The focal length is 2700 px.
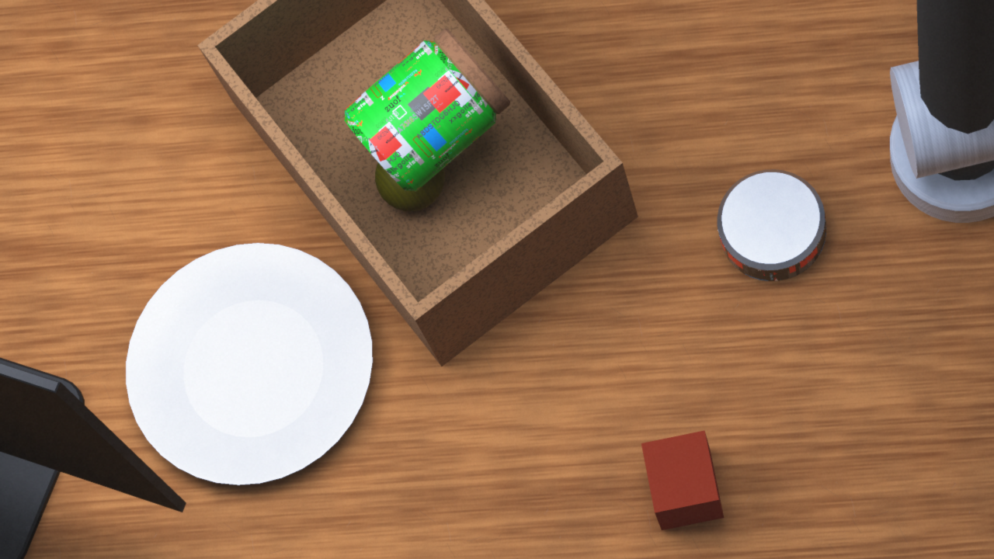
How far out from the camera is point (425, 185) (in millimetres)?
2168

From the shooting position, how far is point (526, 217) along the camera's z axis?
2.195 m

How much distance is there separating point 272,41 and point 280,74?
5.7 cm

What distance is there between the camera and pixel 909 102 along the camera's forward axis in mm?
2026

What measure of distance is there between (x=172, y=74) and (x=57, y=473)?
356mm

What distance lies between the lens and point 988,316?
2.113m

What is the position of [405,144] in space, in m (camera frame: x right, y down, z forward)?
(-0.070, -0.104, 2.084)

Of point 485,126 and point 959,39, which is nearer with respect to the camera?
point 959,39

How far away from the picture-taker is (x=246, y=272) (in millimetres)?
2206

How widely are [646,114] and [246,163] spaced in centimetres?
33.6

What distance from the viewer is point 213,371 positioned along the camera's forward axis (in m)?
2.191

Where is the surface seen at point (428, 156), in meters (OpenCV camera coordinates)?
(-0.053, -0.095, 2.094)

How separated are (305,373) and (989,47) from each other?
62.0cm

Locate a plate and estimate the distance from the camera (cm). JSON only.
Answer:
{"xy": [248, 363], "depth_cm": 218.9}

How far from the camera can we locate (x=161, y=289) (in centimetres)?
220.3

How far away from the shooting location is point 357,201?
2.222m

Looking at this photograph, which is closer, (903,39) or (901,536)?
(901,536)

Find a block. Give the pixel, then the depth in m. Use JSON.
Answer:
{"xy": [682, 480], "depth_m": 2.049}

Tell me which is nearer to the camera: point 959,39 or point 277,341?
point 959,39
